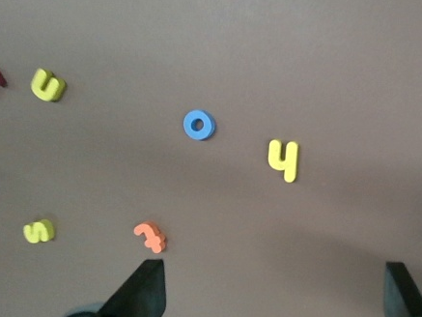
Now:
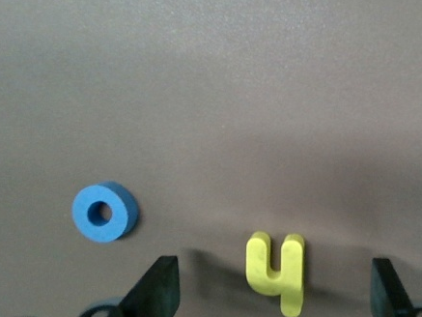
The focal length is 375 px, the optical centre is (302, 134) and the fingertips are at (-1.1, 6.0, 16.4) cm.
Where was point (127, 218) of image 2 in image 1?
[211, 128]
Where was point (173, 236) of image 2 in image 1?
[232, 139]
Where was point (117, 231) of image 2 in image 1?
[205, 134]
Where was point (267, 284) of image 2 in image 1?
[278, 164]
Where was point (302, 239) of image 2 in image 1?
[297, 144]
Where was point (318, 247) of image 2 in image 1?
[306, 150]
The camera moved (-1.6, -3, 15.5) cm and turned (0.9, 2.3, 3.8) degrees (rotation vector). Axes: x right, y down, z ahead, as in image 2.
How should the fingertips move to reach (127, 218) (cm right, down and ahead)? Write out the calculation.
Same point in image 1: (211, 128)
Lens distortion: small
Corrected for the turn = (211, 128) rotated by (-0.9, -2.3, -3.8) degrees = (195, 140)
Disparity in y = 140 - 218 = -78 px
Pixels from centre = 140 - 134 = 6 px
Depth = (focal length × move down - pixels from centre × move ahead) / disparity = (375 × (-3) - 6 × 15.5) / (-78) = (-1125 - 93) / (-78) = -1218 / (-78) = 15.6 cm
Right of the camera = (x - centre x) × depth / focal length = (127 - 302) × 15.6 / 375 = -7.3 cm
Down from the camera = (y - centre y) × depth / focal length = (218 - 134) × 15.6 / 375 = 3.5 cm
Offset = (right, down, depth) - fingertips = (-7.3, 3.5, 15.6) - (-1.1, 6.0, 16.4) = (-6.2, -2.5, -0.8) cm
Between the fingers? no
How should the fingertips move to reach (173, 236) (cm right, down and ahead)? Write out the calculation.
Same point in image 1: (232, 139)
Lens distortion: small
Corrected for the turn = (232, 139) rotated by (-0.9, -2.3, -3.8) degrees = (217, 150)
Disparity in y = 150 - 236 = -86 px
Pixels from centre = 150 - 134 = 16 px
Depth = (focal length × move down - pixels from centre × move ahead) / disparity = (375 × (-3) - 16 × 15.5) / (-86) = (-1125 - 248) / (-86) = -1373 / (-86) = 16.0 cm
Right of the camera = (x - centre x) × depth / focal length = (173 - 302) × 16.0 / 375 = -5.5 cm
Down from the camera = (y - centre y) × depth / focal length = (236 - 134) × 16.0 / 375 = 4.4 cm
Offset = (right, down, depth) - fingertips = (-5.5, 4.4, 16.0) - (-1.1, 6.0, 16.4) = (-4.4, -1.6, -0.4) cm
Between the fingers? maybe
